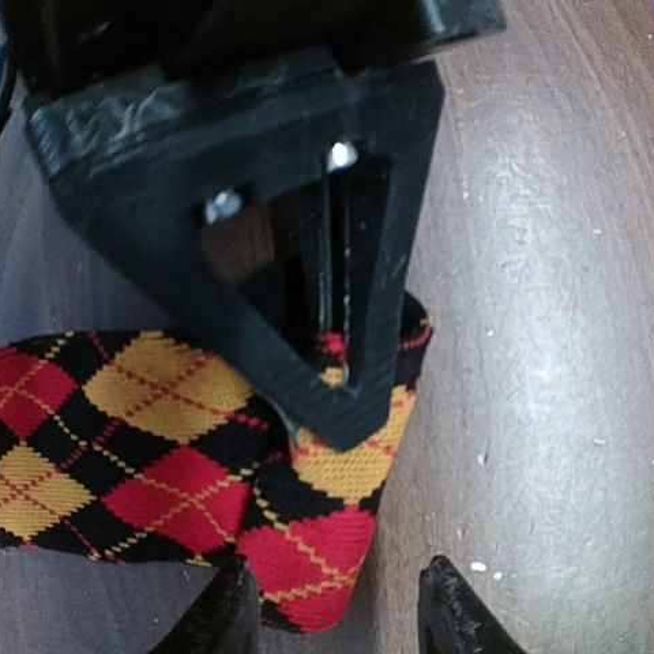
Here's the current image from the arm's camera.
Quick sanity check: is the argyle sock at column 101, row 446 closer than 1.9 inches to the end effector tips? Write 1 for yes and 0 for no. 0
